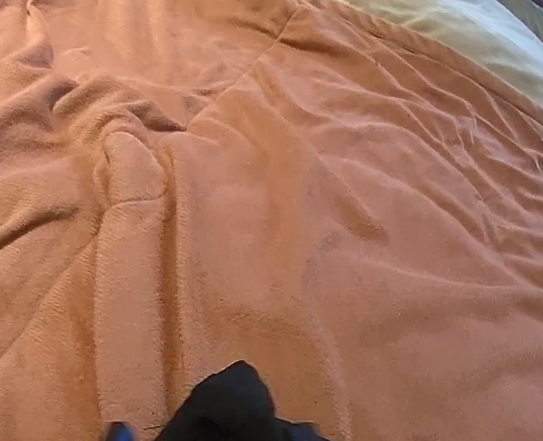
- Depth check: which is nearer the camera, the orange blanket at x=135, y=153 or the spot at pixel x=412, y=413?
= spot at pixel x=412, y=413
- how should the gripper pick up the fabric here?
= Pinch one of the raised folds and lift slowly so the cloth doesn't slip or snag.
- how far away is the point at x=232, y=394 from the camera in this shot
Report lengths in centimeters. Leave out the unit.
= 12.9
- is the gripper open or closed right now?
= can't tell, too little of it is in view
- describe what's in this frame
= A wrinkled, soft orange cloth fills most of the view, with some pale fabric at the top right and a dark gripper part at the bottom edge.
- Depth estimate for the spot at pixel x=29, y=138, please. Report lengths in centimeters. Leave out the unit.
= 19.8
